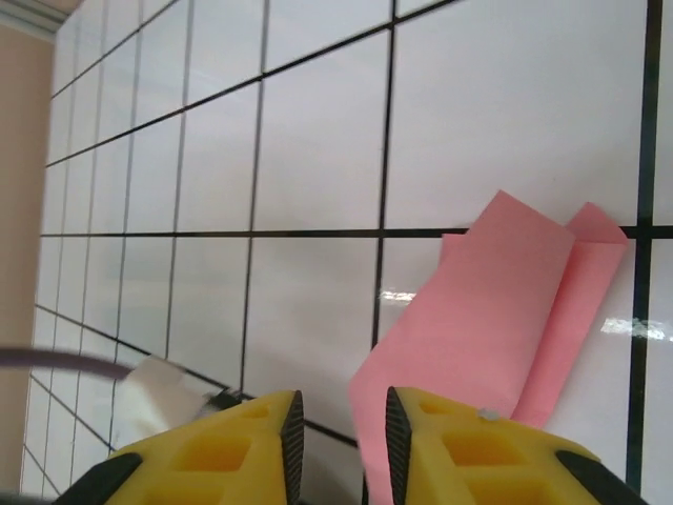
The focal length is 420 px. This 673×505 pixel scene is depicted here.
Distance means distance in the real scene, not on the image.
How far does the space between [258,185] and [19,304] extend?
1.833 feet

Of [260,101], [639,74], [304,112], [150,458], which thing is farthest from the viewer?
[260,101]

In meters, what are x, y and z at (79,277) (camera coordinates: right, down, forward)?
(-0.296, 0.023, 0.475)

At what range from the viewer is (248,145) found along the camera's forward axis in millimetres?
267

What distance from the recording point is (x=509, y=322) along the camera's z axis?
0.470 ft

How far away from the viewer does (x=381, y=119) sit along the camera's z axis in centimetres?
19.7

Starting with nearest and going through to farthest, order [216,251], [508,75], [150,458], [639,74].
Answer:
[150,458]
[639,74]
[508,75]
[216,251]

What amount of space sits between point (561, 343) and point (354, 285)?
93 millimetres

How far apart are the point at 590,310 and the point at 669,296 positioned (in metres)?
0.021

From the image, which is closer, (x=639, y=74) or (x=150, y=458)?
(x=150, y=458)

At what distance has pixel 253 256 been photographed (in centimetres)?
25.7

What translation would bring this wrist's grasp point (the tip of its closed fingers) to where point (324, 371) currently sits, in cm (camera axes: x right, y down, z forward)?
(-0.8, 2.4, 11.9)

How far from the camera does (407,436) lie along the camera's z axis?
68 millimetres

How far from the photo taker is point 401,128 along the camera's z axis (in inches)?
7.44

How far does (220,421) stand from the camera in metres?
0.074

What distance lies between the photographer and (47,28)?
618 mm

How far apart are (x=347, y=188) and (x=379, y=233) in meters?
0.031

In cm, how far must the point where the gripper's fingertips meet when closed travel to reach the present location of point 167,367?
8.6

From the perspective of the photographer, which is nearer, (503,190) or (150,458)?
(150,458)

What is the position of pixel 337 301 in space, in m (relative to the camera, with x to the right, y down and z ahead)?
(0.000, 0.022, 0.209)

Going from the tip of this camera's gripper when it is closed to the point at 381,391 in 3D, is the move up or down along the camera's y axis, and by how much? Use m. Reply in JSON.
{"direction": "down", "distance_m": 0.020}

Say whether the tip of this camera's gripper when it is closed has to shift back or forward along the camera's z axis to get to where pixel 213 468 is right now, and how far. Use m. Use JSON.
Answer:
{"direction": "back", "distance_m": 0.022}

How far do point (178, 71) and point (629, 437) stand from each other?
371 mm

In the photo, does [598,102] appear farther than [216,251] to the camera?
No

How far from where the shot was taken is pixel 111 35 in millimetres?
449

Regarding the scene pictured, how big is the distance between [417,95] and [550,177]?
0.070m

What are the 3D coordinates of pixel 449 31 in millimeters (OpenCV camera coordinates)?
(48, -96, 175)
